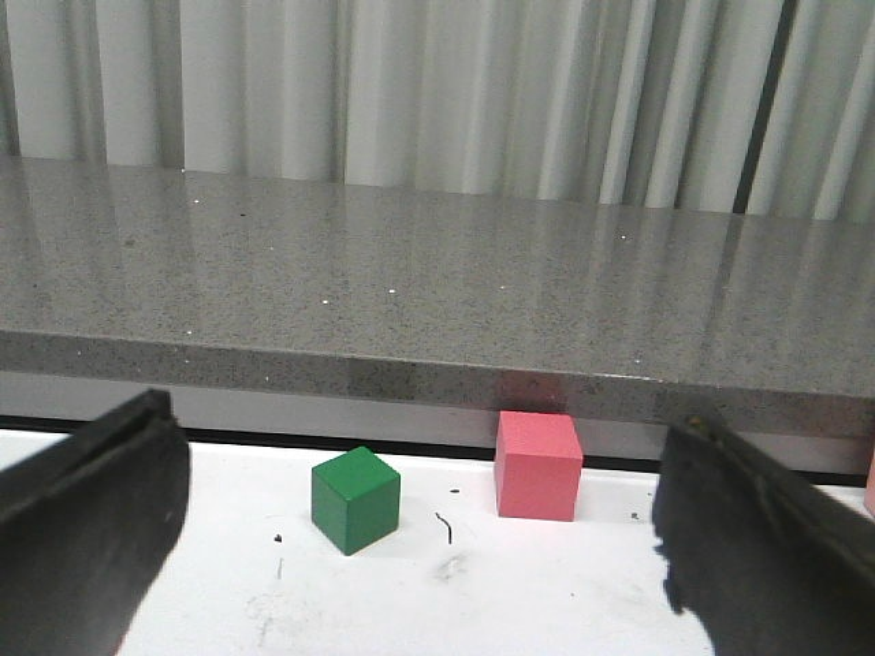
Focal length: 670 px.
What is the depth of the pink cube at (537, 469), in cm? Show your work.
True size ~ 8.1 cm
Edge pixels: (535, 518), (541, 415)
Apparent size = sqrt((541 - 535)**2 + (518 - 415)**2) = 103 px
Depth = focal length * true size / apparent size = 670 * 8.1 / 103 = 52.7 cm
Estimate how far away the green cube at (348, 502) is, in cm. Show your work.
True size ~ 7.5 cm
Edge pixels: (312, 520), (399, 477)
Apparent size = sqrt((399 - 312)**2 + (520 - 477)**2) = 97 px
Depth = focal length * true size / apparent size = 670 * 7.5 / 97 = 51.8 cm
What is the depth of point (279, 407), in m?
0.58
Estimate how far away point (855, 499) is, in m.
0.57
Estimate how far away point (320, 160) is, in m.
1.15
